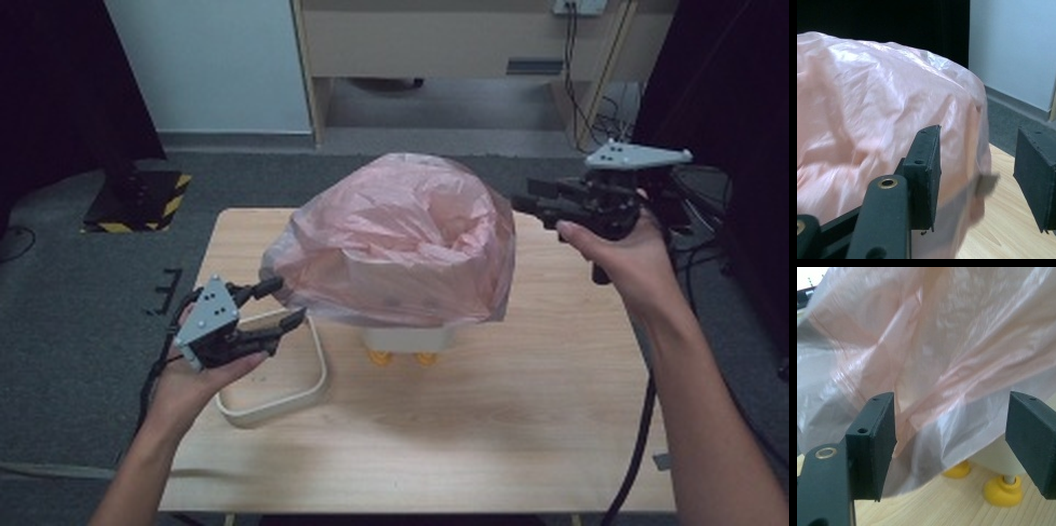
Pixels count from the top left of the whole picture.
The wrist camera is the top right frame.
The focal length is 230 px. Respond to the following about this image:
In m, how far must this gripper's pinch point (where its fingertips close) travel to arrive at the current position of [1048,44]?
1.488

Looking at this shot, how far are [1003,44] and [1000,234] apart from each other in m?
1.470

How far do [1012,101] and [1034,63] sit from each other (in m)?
0.372

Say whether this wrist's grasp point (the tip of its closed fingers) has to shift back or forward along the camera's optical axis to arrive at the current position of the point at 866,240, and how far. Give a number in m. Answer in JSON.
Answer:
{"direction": "back", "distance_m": 0.058}

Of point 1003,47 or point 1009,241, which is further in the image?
point 1003,47

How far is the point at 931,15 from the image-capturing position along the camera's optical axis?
4.780 feet

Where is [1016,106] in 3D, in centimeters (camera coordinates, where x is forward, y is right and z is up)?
(172.5, 69.2, 17.9)

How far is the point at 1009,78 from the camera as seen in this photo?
5.490 ft

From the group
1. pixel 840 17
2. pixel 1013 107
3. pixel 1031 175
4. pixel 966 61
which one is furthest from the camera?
pixel 1013 107

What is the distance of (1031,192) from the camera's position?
85 millimetres

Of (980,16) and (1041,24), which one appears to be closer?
(1041,24)

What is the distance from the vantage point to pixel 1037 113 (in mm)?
1600

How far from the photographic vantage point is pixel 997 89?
71.72 inches

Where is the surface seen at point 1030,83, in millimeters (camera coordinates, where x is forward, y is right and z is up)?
(1544, 722, 319)

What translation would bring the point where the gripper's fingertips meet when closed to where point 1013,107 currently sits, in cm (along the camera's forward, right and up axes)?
(162.0, 64.4, 17.9)

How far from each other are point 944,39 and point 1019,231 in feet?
4.440

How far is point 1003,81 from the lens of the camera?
1733 millimetres

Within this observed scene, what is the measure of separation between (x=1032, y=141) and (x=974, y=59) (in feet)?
6.275

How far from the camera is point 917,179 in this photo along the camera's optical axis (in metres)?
0.073

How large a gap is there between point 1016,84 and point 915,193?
1.740 m

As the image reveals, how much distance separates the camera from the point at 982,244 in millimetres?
383

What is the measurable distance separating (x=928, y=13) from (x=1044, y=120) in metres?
1.053

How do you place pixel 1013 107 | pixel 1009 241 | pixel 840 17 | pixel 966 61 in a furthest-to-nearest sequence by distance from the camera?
pixel 1013 107 > pixel 966 61 > pixel 840 17 > pixel 1009 241

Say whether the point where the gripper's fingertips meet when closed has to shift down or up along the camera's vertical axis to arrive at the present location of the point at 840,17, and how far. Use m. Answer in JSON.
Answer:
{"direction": "up", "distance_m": 0.576}

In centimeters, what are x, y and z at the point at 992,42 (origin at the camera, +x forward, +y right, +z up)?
(164.6, 48.2, 63.0)

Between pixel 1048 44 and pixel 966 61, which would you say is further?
pixel 966 61

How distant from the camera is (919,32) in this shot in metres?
1.496
